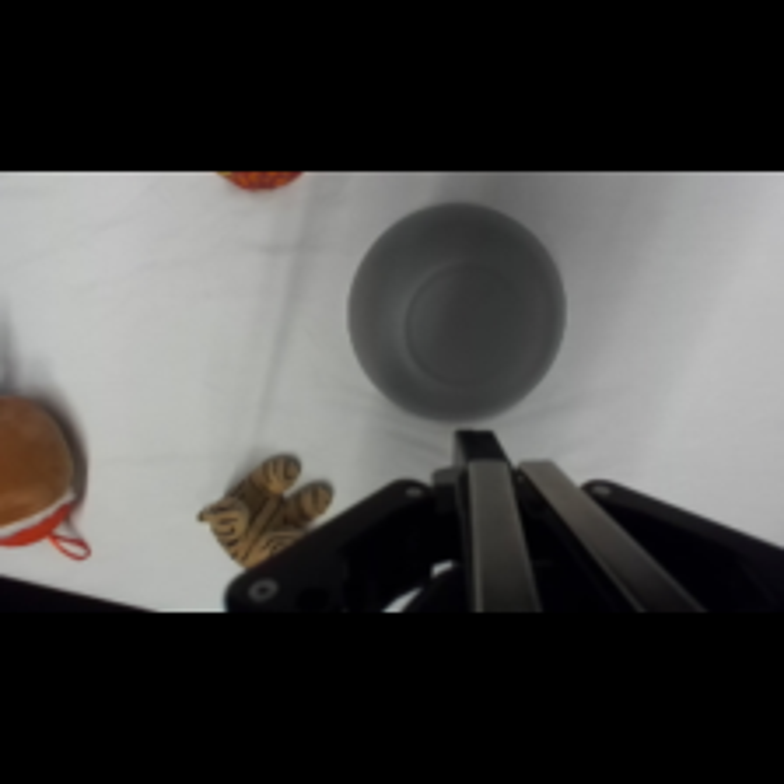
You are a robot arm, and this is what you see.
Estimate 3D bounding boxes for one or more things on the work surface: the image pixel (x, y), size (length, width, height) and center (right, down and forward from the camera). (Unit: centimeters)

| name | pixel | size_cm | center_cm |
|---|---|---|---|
| gray bowl | [460, 309] | [14.8, 14.4, 6.0] | [4.5, -5.6, 31.7] |

